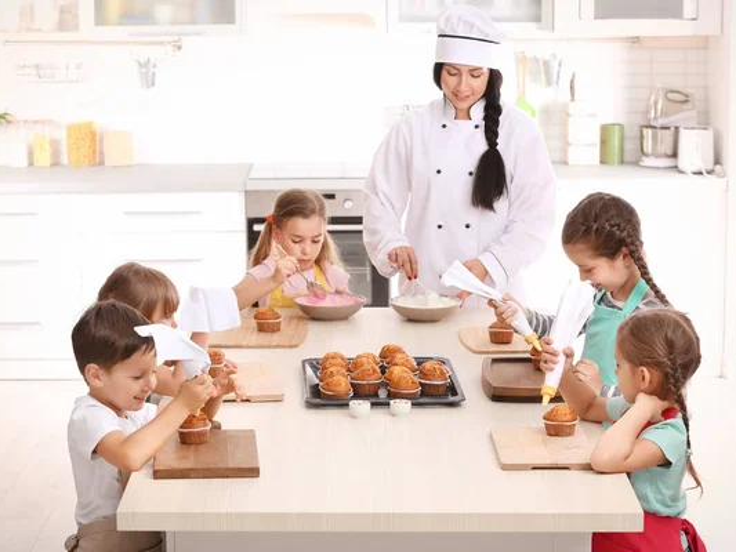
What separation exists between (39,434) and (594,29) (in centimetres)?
321

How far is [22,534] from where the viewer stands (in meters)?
4.10

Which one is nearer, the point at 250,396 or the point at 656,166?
the point at 250,396

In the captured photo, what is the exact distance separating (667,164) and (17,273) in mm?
3209

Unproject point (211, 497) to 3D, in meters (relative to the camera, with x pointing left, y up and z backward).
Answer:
(0.27, -0.38, -2.16)

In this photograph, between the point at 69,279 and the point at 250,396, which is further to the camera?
the point at 69,279

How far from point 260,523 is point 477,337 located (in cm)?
131

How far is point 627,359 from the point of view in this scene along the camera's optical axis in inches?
97.4

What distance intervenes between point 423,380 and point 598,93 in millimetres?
4086

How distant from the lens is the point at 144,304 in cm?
304

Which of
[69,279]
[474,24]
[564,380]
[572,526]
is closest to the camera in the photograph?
[572,526]

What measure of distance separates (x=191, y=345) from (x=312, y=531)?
0.40m

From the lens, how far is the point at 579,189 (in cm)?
587

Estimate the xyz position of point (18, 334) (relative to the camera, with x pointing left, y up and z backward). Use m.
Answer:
(1.68, -0.28, -5.98)

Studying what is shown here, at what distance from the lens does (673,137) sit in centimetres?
618

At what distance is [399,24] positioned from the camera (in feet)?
19.8

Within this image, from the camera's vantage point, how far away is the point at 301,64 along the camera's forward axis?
641cm

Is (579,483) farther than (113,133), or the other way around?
(113,133)

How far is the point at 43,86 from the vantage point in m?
6.42

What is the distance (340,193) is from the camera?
5.72m

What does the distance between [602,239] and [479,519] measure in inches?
43.1

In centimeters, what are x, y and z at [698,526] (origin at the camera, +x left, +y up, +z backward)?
(-107, -81, -404)

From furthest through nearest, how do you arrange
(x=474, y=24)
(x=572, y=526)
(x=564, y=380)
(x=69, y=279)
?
(x=69, y=279)
(x=474, y=24)
(x=564, y=380)
(x=572, y=526)
